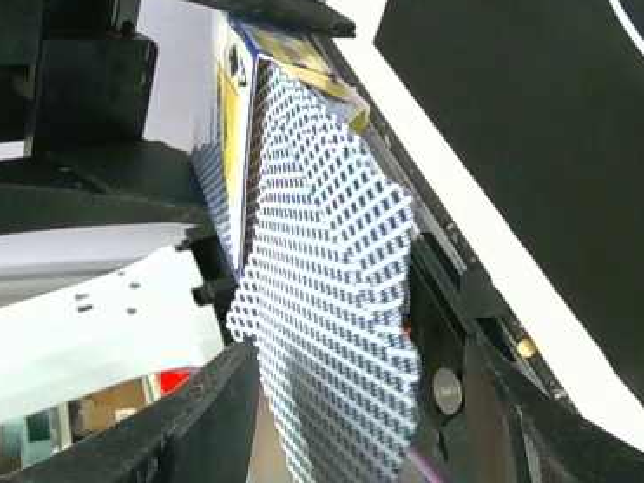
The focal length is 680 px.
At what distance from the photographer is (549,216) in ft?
1.17

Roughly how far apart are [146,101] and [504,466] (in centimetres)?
21.1

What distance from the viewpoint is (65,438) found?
2.20m

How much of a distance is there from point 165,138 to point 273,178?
555 millimetres

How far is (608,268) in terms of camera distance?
0.32 m

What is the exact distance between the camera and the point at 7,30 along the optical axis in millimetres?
214

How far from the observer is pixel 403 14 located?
1.571 feet

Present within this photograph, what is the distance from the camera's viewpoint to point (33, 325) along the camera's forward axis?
1.273ft

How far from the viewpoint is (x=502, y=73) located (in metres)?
0.39

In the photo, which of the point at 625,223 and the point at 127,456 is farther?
the point at 625,223

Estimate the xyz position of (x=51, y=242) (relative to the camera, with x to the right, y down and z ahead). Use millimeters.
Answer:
(-276, 1, 728)

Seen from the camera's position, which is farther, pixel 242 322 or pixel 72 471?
pixel 242 322

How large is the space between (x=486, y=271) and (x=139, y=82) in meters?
0.24

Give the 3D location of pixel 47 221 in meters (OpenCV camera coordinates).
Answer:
(-0.087, -0.006, 0.227)

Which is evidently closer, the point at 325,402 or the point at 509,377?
the point at 509,377

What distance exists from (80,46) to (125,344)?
0.20m

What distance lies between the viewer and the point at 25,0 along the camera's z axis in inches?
8.43

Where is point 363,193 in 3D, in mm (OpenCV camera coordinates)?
(7, -8, 118)

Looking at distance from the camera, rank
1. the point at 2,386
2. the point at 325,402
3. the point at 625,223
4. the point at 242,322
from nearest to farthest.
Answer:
the point at 325,402
the point at 242,322
the point at 625,223
the point at 2,386

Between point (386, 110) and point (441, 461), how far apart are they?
0.835 ft

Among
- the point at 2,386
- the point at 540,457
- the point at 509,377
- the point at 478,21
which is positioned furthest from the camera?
the point at 478,21

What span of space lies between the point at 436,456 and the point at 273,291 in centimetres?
33.5

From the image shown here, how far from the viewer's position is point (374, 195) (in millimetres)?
115
